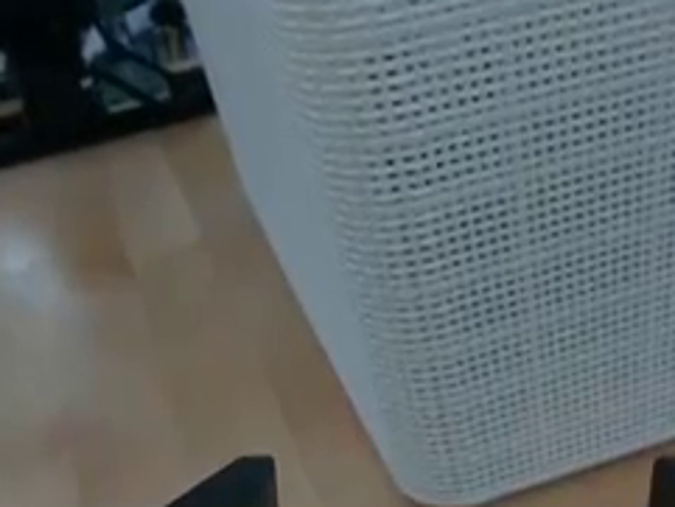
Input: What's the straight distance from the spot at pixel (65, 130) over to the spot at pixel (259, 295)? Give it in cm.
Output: 32.7 centimetres
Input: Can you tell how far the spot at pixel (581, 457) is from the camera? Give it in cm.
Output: 31.1 centimetres
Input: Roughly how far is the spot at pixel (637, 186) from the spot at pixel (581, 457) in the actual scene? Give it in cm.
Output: 10.3 centimetres
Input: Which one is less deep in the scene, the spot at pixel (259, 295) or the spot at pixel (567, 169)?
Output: The spot at pixel (567, 169)
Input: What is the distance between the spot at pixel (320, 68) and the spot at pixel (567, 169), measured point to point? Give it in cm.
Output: 7.5 centimetres
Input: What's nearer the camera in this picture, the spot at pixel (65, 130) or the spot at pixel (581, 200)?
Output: The spot at pixel (581, 200)
